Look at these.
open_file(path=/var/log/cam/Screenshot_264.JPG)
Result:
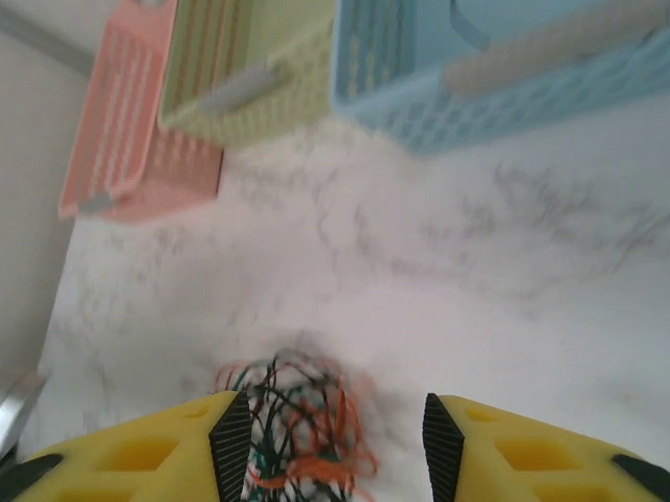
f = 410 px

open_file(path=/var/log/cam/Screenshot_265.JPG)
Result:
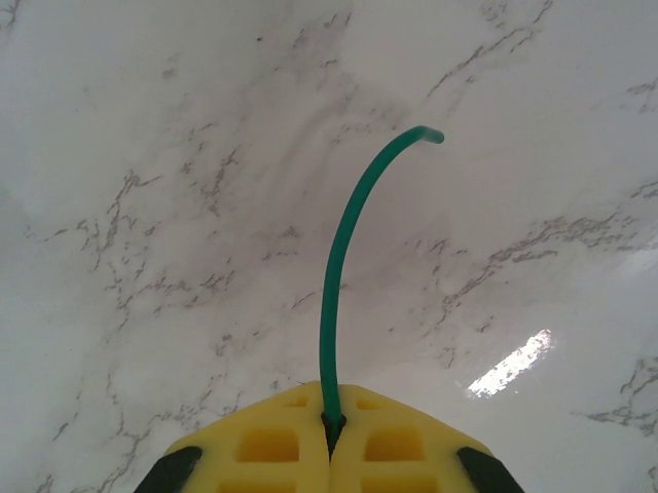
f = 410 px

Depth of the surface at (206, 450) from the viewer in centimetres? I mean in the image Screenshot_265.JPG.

That's 6.4 cm.

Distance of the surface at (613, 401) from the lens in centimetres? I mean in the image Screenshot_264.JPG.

I'd say 18.3 cm.

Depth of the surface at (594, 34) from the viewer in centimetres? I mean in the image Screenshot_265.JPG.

About 11.4 cm.

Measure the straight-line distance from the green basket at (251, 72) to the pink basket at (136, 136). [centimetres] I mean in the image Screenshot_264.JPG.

Straight line: 35.4 cm.

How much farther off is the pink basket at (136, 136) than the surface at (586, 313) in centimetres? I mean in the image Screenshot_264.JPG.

My estimate is 36.4 cm.

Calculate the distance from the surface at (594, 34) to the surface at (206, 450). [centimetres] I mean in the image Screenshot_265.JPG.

Close to 14.2 cm.

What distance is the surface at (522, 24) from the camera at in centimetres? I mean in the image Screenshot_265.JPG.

It's 11.6 cm away.

